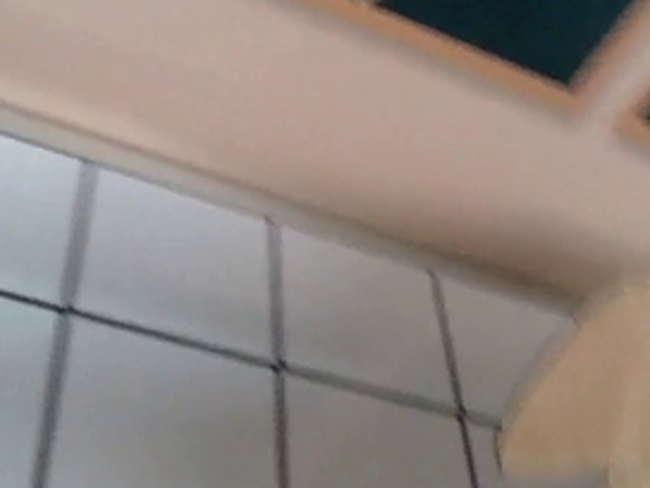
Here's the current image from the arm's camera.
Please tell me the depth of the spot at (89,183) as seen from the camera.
45.9 cm
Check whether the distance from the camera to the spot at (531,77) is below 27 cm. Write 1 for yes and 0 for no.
0
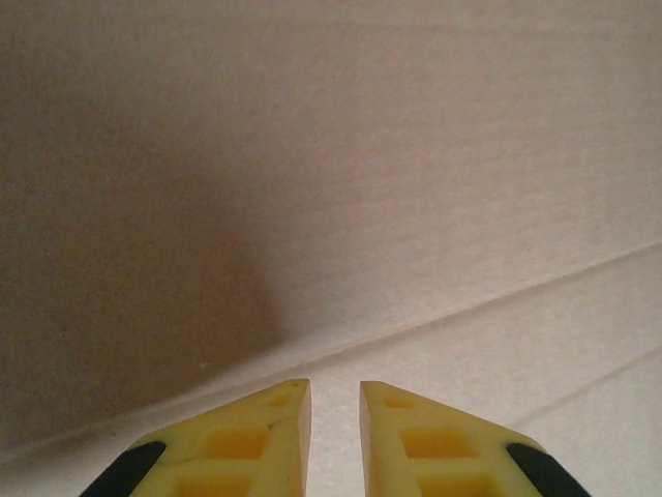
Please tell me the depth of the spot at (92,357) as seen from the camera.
9.3 cm
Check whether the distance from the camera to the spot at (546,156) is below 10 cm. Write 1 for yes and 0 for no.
0
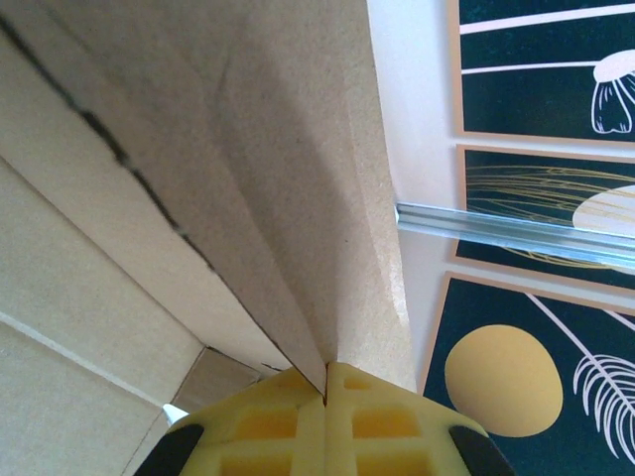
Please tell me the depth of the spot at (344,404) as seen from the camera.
7.1 cm
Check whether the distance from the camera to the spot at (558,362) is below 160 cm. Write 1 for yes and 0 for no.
1
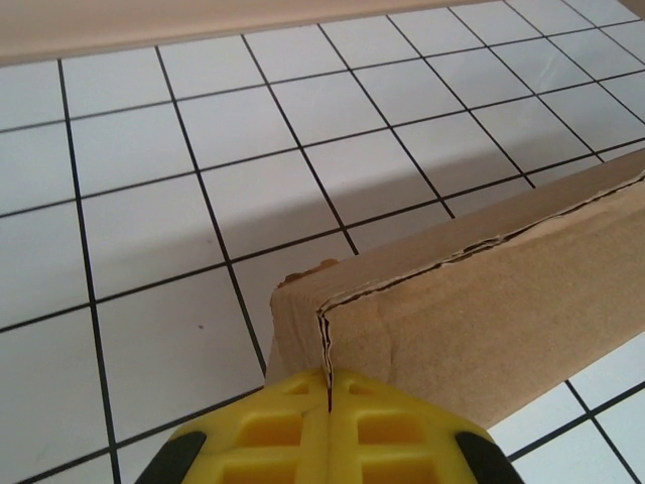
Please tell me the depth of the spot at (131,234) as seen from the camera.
31.7 cm
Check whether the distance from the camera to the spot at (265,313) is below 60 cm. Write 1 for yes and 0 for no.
1
